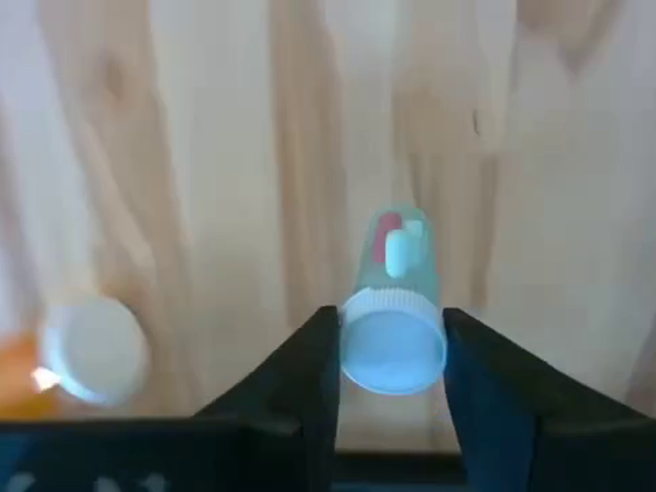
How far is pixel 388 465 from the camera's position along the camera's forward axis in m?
0.23

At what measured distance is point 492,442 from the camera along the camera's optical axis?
71 mm

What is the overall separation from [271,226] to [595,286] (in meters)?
0.15

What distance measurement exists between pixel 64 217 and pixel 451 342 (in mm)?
181

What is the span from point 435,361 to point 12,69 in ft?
0.63

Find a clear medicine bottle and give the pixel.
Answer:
[397, 274]

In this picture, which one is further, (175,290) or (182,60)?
(175,290)

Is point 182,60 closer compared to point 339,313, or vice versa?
point 339,313

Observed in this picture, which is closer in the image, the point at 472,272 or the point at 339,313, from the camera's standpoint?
the point at 339,313

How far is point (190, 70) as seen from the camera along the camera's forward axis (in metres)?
0.17

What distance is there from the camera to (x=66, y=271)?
0.21 meters

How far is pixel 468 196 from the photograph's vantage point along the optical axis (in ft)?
0.60

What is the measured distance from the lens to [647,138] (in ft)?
0.56

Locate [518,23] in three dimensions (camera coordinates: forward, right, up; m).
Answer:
(0.160, 0.071, 0.082)

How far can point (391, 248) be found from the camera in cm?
12.9

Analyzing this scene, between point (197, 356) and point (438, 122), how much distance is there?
0.16 metres

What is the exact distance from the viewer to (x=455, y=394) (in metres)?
0.09

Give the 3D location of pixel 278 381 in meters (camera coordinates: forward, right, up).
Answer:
(0.069, -0.008, -0.021)
